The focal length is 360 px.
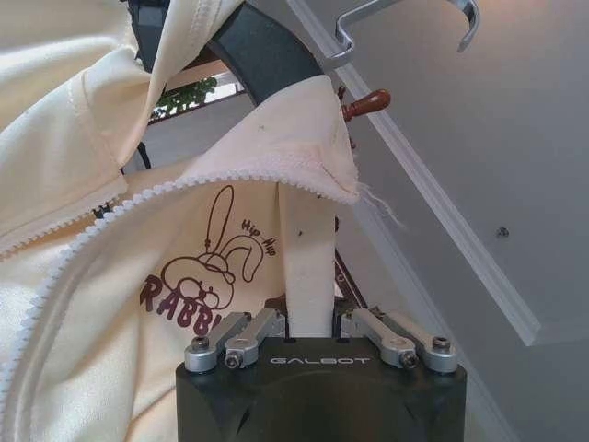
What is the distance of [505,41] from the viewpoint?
192.0 cm

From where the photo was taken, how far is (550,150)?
1.92m

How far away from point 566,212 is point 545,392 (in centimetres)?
139.7

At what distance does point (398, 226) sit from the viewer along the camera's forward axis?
3.60m

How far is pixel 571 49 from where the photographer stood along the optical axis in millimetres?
1648

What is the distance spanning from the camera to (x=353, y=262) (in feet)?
12.30

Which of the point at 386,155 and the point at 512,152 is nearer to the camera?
the point at 512,152

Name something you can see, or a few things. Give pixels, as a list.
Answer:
- clothes (308,267)
- hanger (268,55)

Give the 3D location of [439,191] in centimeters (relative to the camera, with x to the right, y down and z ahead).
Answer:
(121.0, -26.3, 291.5)

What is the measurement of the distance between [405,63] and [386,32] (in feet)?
1.01

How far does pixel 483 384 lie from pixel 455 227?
1.54m

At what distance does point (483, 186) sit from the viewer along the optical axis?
2.47m

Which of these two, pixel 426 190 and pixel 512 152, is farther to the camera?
pixel 426 190

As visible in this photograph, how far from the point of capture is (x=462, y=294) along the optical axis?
299.6cm

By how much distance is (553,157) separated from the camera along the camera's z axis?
6.290ft

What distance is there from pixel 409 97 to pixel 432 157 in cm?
50.3

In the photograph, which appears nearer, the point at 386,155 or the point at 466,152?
the point at 466,152

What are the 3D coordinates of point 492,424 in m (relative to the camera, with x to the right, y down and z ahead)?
(1.784, 1.768, 3.141)
